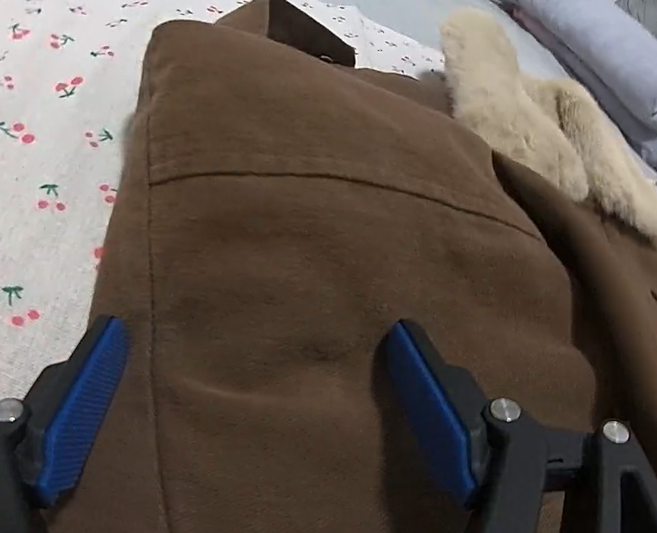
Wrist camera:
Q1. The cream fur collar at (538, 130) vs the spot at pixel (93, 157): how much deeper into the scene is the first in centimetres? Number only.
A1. 5.1

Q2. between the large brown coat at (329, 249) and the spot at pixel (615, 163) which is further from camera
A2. spot at pixel (615, 163)

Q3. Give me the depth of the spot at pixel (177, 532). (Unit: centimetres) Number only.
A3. 7.6

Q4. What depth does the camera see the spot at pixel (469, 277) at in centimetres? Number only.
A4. 14.0

